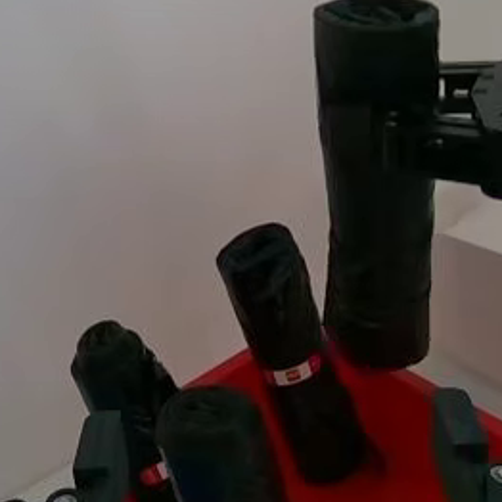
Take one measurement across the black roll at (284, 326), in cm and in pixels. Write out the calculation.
Physical size ≈ 15.6 cm
Opposite edges: (248, 229), (342, 478)
Size in pixels = √((342 − 248)² + (478 − 229)²) = 266 px
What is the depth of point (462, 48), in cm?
65.1
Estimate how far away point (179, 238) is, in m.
0.549
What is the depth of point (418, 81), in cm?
26.7
